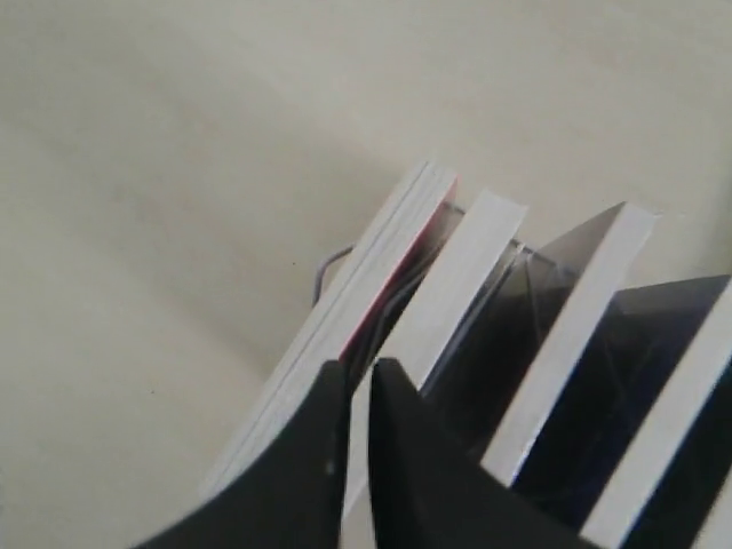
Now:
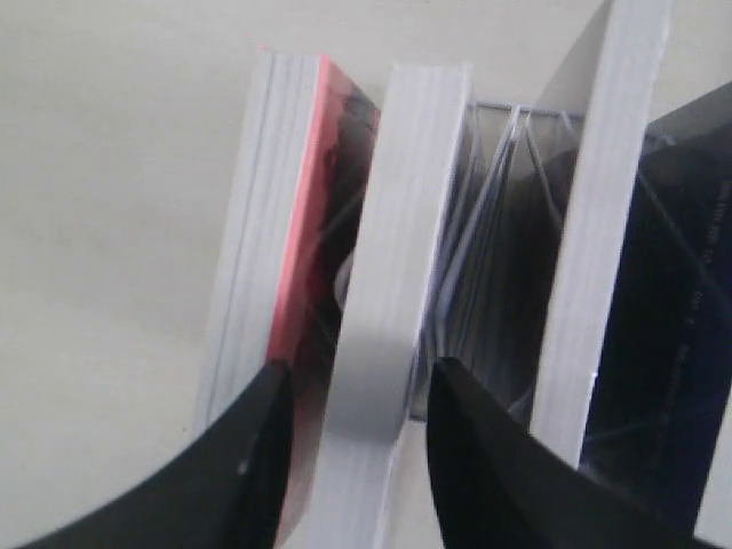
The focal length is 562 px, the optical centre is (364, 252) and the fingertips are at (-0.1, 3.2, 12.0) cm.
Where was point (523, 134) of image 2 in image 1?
[522, 265]
